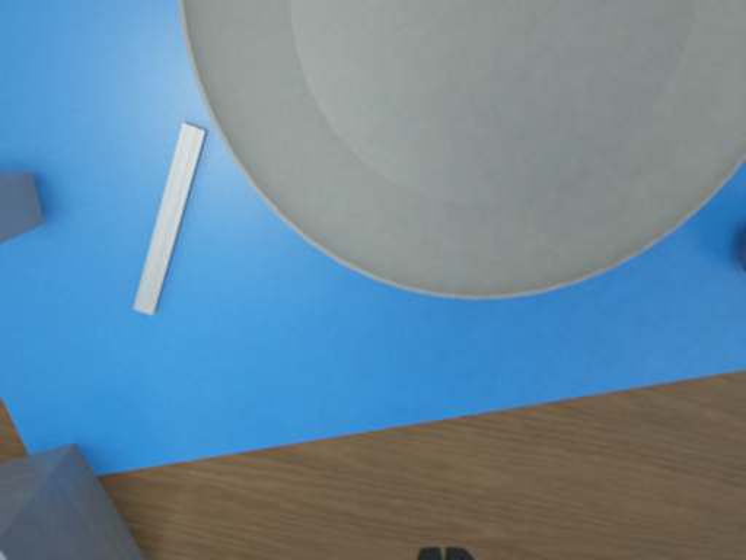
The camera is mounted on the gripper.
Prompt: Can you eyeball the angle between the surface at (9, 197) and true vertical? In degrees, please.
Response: 0 degrees

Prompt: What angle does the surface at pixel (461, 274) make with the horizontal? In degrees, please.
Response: 23 degrees

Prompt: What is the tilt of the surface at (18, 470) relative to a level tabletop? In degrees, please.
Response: 90 degrees

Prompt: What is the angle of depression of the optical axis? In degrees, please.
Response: 70 degrees

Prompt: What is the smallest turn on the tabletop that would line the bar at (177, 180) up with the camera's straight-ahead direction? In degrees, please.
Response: 24 degrees

